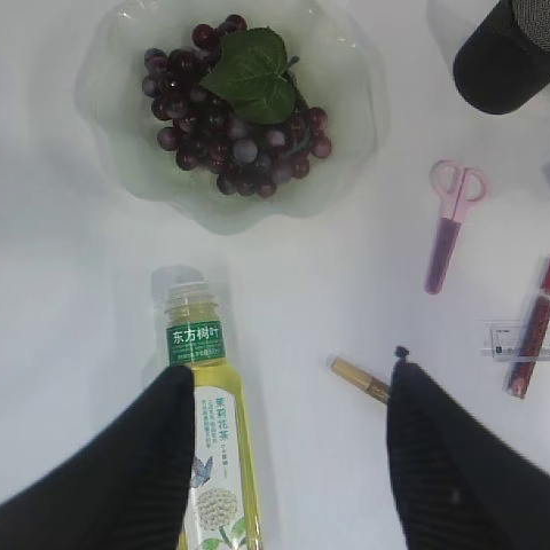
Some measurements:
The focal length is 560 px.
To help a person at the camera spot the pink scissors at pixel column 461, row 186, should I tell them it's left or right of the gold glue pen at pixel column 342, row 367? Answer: right
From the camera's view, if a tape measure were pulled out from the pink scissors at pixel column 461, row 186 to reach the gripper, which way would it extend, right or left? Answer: left
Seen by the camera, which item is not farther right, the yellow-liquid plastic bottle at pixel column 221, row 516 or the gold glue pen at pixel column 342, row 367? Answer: the yellow-liquid plastic bottle
